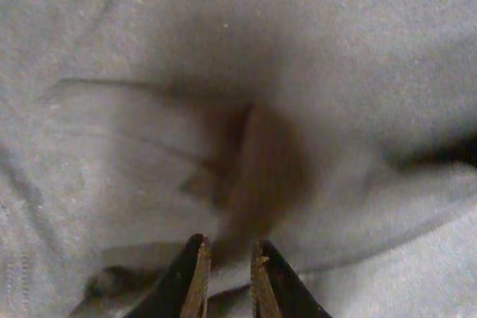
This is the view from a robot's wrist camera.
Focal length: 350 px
**hmm, the cloth @ (396, 42)... left of my hand or right?**
Right.

**Need depth of the cloth @ (396, 42) from the camera.**
Approx. 152 mm.

**Does the hand have to go higher or lower in its camera image to point at the cloth @ (396, 42)?**
Up.

